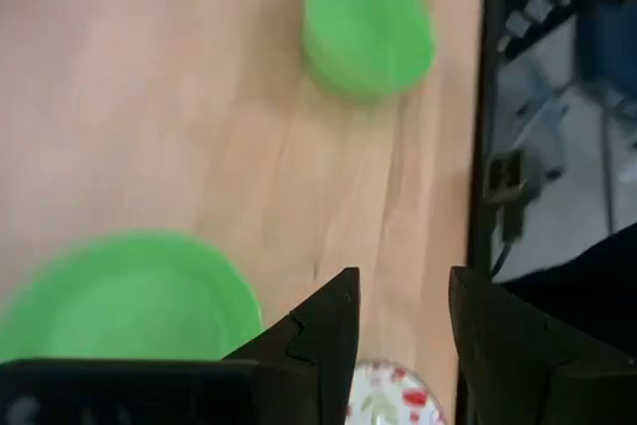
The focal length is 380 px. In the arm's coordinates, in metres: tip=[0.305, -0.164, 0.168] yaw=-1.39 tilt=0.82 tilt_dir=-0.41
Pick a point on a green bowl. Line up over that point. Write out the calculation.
Green bowl: at (143, 296)
Spot straight below the gripper: (251, 310)
Gap right in the picture ~ -0.057 m
Gap up in the picture ~ 0.008 m
Picture right, in the arm's axes = (cos(yaw), sin(yaw)) = (cos(-1.39), sin(-1.39)) = (0.180, -0.984)
Picture up, in the arm's axes = (-sin(yaw), cos(yaw)) = (0.984, 0.180)
Move = gap right * picture right + gap up * picture up = -0.057 * (0.180, -0.984) + 0.008 * (0.984, 0.180) = (-0.002, 0.058) m
Goal = tip + move = (0.305, -0.164) + (-0.002, 0.058) = (0.303, -0.106) m
Length of the move = sqrt((-0.002)**2 + 0.058**2) = 0.058 m
Lined up already (within 0.02 m)? 0.058 >= 0.02, so no
